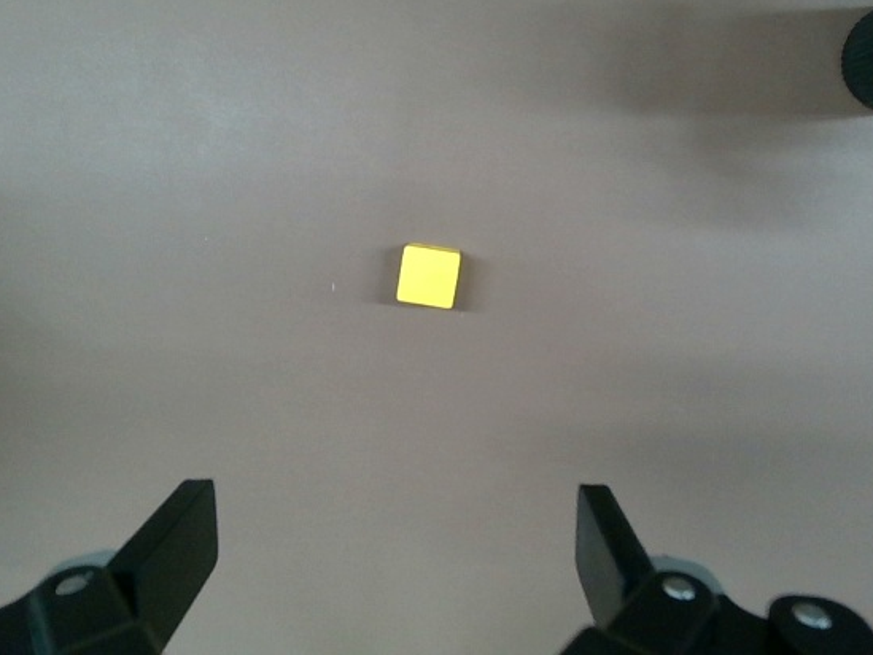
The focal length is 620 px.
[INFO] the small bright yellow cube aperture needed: 4.9cm.
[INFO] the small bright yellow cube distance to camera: 54.0cm.
